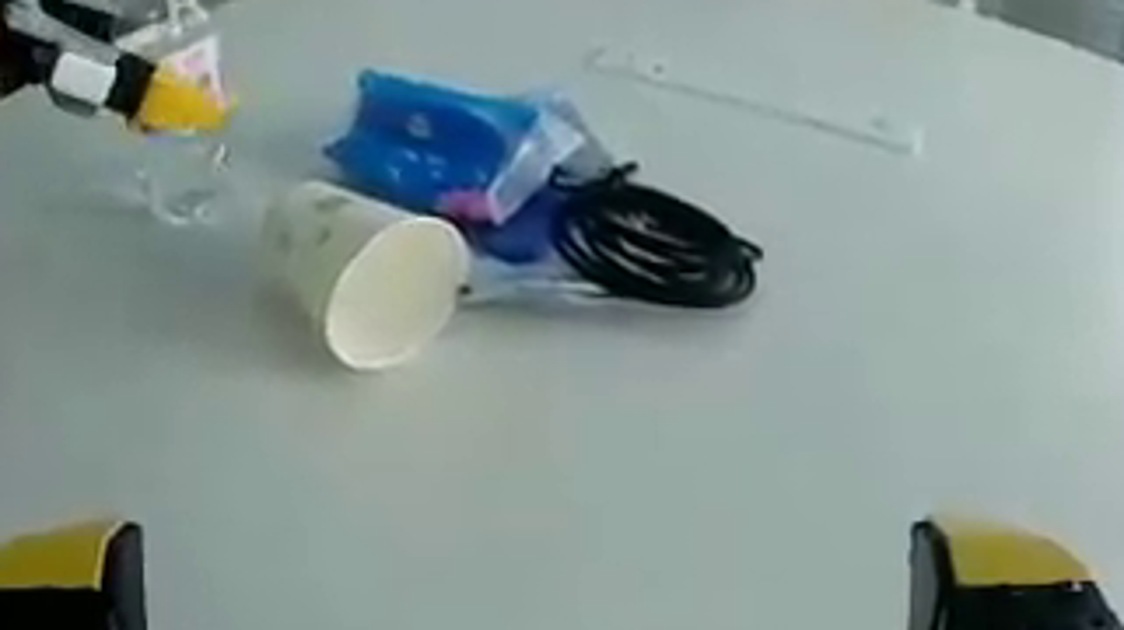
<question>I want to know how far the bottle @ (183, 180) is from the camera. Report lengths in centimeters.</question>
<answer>45.7 cm.</answer>
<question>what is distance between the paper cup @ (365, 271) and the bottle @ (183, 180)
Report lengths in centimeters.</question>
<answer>22.5 cm.</answer>
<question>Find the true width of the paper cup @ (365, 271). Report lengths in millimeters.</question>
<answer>94 mm.</answer>
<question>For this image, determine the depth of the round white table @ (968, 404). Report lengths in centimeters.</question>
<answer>30.6 cm.</answer>
